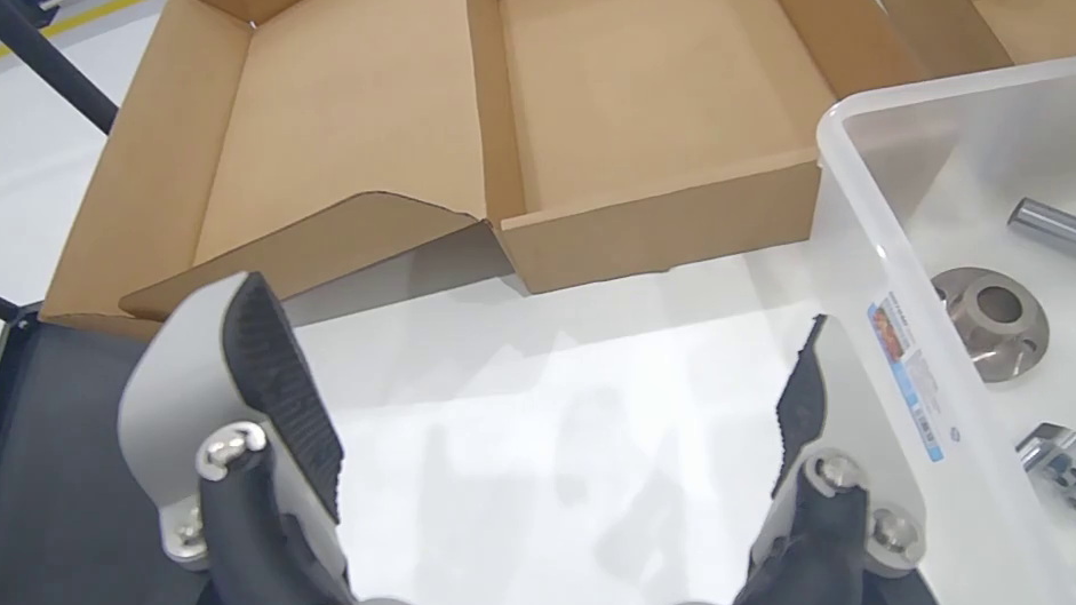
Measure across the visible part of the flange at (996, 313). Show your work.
True size ≈ 5.1 cm
Edges: (972, 266), (1027, 373)
Size in the image = √((1027 - 972)² + (373 - 266)²) = 120 px
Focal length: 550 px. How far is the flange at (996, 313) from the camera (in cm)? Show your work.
Depth = focal length · true size / size in the image = 550 · 5.1 / 120 = 23.4 cm
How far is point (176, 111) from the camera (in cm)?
35.1
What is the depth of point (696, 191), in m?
0.23
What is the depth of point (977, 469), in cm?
15.1
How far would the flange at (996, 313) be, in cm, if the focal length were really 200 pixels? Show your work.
Depth = focal length · true size / size in the image = 200 · 5.1 / 120 = 8.5 cm
